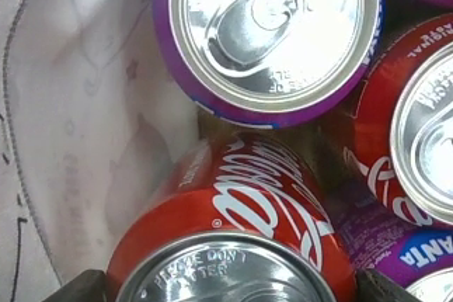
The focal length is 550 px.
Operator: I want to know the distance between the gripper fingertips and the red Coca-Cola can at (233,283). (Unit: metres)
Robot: The fingertips are 0.029 meters from the red Coca-Cola can at (233,283).
